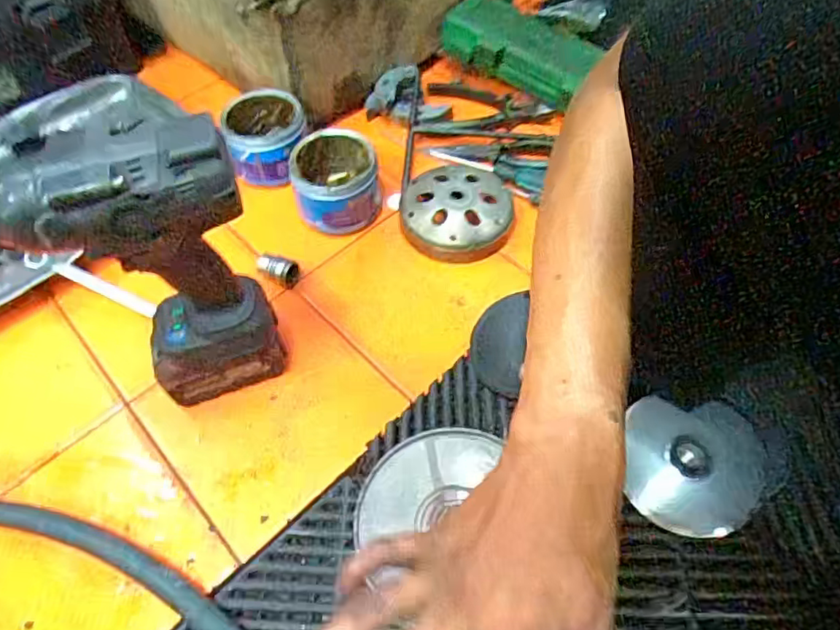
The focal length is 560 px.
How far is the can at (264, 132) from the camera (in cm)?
70.5
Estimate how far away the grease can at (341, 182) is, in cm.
65.4
